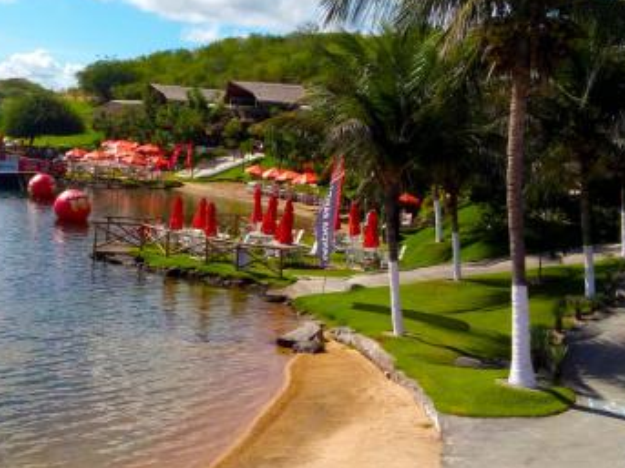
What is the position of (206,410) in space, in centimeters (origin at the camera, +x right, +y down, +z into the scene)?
(-210, 350, 1772)

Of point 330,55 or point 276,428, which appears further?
point 330,55

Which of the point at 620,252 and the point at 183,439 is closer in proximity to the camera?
the point at 183,439

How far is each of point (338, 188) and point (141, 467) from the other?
63.7 feet

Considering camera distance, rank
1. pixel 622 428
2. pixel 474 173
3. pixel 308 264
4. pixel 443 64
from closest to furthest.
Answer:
1. pixel 622 428
2. pixel 443 64
3. pixel 474 173
4. pixel 308 264

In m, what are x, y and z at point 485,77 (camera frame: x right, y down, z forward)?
(3.35, -3.06, 17.55)

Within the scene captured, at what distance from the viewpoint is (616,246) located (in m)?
32.8

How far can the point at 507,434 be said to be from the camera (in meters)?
14.0

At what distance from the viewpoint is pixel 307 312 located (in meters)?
27.0

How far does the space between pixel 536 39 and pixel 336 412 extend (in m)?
7.71

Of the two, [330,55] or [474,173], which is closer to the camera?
[330,55]

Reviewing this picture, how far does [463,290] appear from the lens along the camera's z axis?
1034 inches

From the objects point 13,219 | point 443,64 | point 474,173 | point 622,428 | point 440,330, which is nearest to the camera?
point 622,428

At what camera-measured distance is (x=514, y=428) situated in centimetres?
1432

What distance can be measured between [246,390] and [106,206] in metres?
43.6

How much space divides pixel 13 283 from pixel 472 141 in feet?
53.6

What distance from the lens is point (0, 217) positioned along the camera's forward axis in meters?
50.2

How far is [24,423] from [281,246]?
17.6 m

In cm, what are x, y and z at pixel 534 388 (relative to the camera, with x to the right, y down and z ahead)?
(385, 269, 1613)

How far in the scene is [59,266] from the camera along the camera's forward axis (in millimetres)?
34327

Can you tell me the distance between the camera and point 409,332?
2166cm

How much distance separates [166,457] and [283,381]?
5.26 metres

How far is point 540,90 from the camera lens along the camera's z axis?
1846 cm
